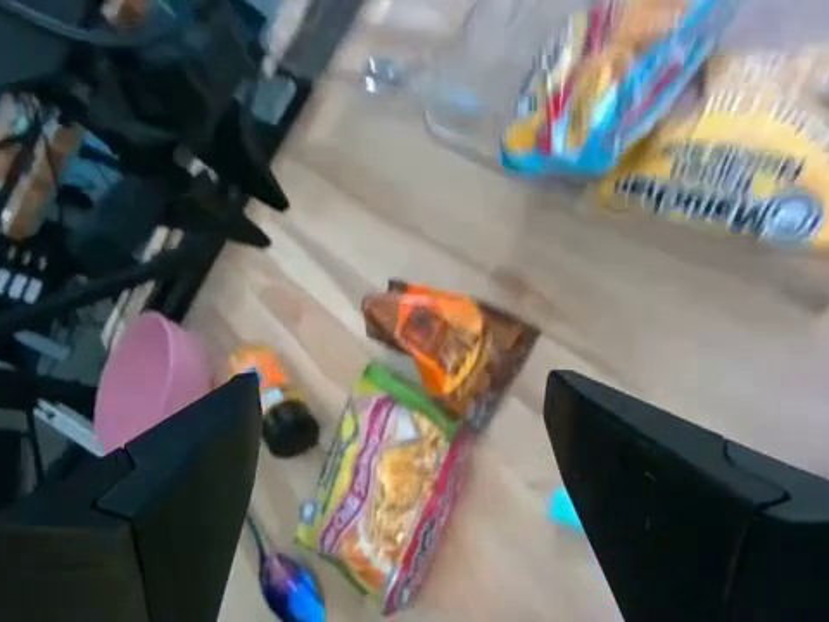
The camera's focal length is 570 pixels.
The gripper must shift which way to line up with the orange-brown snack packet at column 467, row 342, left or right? right
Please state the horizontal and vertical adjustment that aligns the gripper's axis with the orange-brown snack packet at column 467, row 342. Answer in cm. right by 6.0 / down by 10.2
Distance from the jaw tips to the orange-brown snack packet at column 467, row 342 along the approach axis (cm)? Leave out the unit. 25.6
